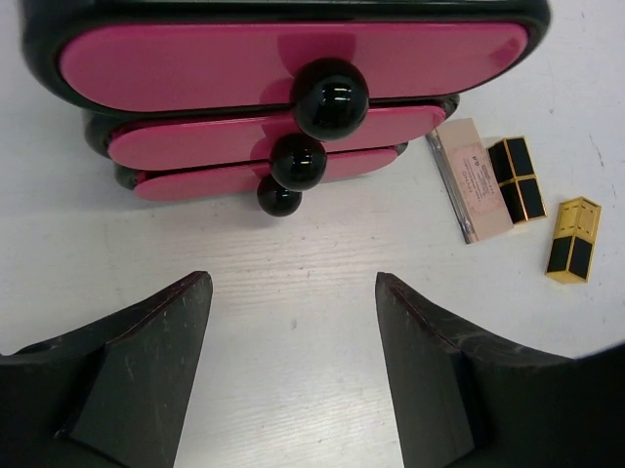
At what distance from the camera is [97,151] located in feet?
0.581

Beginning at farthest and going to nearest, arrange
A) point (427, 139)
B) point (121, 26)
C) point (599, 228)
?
1. point (599, 228)
2. point (427, 139)
3. point (121, 26)

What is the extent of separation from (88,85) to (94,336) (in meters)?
0.089

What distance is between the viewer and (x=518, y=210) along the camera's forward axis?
32.4cm

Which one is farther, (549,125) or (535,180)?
(549,125)

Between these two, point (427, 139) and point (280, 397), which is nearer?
point (280, 397)

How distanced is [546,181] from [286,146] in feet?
0.944

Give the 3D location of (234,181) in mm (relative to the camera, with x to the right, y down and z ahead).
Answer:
(-46, -36, 249)

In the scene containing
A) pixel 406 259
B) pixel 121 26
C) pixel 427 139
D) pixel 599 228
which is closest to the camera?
pixel 121 26

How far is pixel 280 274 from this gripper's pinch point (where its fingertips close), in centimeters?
13.5

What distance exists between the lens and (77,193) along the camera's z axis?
0.259 meters

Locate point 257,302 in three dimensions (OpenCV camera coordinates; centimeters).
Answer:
(-3.4, 4.7, 27.6)

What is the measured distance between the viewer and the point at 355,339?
0.947 ft

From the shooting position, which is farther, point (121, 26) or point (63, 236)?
point (63, 236)

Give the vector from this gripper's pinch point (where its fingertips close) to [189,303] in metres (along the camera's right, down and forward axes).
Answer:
(-0.032, 0.005, -0.024)

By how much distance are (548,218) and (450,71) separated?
25.2 centimetres

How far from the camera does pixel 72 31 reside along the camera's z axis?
4.12 inches

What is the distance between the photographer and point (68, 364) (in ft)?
0.210

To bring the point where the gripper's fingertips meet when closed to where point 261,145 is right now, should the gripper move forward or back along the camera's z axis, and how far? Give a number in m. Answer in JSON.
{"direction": "forward", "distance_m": 0.052}

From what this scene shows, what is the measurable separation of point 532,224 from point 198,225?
29.1cm

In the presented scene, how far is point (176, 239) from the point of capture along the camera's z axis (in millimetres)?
269

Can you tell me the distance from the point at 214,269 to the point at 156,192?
68mm

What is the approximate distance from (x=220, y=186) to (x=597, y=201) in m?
0.359

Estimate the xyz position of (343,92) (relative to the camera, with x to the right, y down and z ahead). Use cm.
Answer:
(1.3, -5.1, 13.4)

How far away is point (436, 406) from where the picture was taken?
7.8 centimetres

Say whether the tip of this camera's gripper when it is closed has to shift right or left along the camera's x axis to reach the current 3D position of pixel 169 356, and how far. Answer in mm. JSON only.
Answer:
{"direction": "left", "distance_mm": 33}

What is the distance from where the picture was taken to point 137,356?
0.291ft
